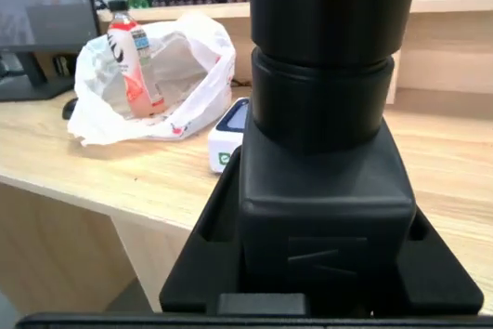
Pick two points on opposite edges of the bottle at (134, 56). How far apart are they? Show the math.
Physical size ≈ 5.9 cm
Edge pixels: (118, 62), (149, 52)
Size in pixels = sqrt((149 - 118)^2 + (62 - 52)^2) = 33 px
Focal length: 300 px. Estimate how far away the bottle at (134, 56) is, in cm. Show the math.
Distance from the camera = focal length * physical size / size in pixels = 300 * 5.9 / 33 = 53.6 cm
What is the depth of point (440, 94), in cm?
60.0
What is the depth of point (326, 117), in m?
0.067
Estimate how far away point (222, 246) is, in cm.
7.8
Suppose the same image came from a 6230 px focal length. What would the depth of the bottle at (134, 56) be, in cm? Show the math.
Distance from the camera = focal length * physical size / size in pixels = 6230 * 5.9 / 33 = 1113.8 cm
